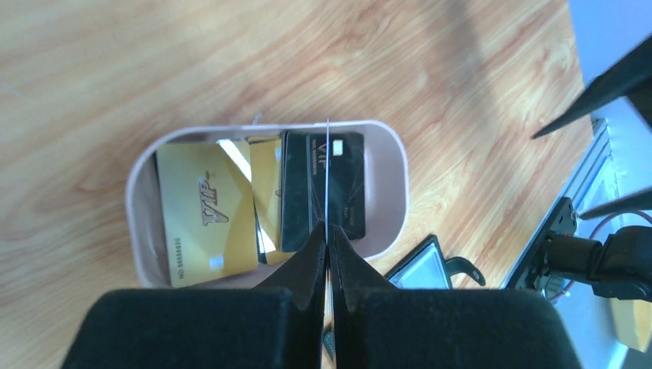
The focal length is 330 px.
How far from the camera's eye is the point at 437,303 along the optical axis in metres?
0.033

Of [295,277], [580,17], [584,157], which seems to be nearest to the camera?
[295,277]

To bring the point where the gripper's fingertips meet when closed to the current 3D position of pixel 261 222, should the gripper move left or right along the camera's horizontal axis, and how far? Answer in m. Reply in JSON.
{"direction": "left", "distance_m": 0.048}

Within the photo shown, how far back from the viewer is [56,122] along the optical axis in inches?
6.75

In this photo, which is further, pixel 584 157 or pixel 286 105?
pixel 584 157

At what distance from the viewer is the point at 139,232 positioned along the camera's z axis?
0.180 meters

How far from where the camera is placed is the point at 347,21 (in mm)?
270

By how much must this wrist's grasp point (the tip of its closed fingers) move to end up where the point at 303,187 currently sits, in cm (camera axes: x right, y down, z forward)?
(-2.0, -1.9, 9.1)

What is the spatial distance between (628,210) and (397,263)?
180mm

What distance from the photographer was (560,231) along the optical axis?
0.513 metres

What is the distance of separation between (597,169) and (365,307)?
0.753m

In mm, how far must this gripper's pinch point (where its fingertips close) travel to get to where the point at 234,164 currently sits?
92

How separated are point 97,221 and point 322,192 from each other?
0.142 meters

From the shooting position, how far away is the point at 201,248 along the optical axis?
20.2 centimetres

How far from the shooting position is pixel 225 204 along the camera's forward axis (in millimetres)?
209

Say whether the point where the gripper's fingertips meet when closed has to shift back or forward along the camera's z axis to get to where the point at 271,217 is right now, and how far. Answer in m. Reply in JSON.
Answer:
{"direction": "forward", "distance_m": 0.082}

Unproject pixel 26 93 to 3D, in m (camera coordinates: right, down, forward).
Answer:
(-0.153, -0.047, 0.164)

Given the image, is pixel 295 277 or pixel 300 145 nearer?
pixel 295 277

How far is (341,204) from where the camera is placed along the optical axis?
0.261 meters

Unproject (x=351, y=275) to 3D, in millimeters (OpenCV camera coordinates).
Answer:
(5, 23, 87)

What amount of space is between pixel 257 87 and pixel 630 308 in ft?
2.769

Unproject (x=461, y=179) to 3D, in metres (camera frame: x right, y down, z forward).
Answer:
(0.146, -0.010, 0.373)

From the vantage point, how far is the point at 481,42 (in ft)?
1.237

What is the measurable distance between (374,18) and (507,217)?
30.9cm

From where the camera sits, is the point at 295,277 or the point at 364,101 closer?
the point at 295,277

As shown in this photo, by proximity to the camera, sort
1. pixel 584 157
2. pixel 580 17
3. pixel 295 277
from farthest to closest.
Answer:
pixel 584 157
pixel 580 17
pixel 295 277

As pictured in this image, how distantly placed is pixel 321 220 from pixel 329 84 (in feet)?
0.355
